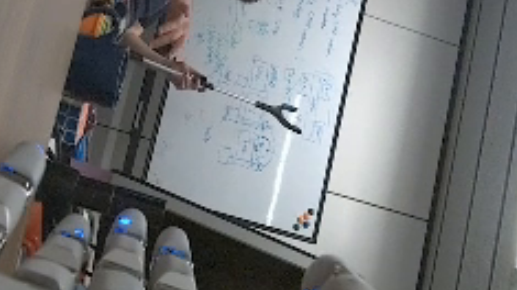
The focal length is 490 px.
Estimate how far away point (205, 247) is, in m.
0.72
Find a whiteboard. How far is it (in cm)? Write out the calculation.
Position in the image: (271, 49)
Opposite edges: (195, 66), (342, 103)
Span in the image = sqrt((342 - 195)^2 + (103 - 66)^2) = 152 px
Actual span ≈ 64.8 cm
Depth = focal length * actual span / span in the image = 490 * 64.8 / 152 = 208.9 cm
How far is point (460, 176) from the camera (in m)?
2.21
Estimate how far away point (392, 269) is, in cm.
232.7
